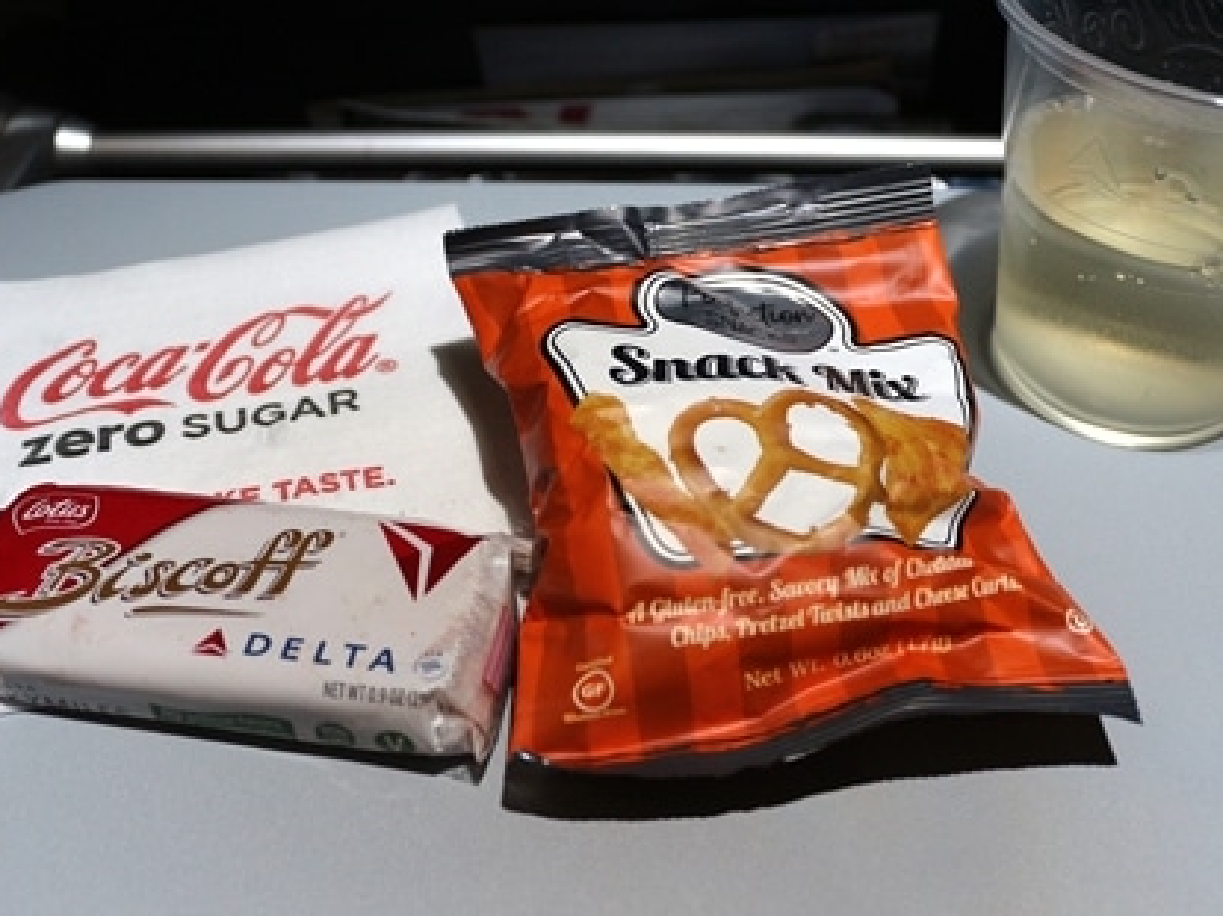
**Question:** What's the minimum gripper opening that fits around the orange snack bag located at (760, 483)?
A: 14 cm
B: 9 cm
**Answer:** B

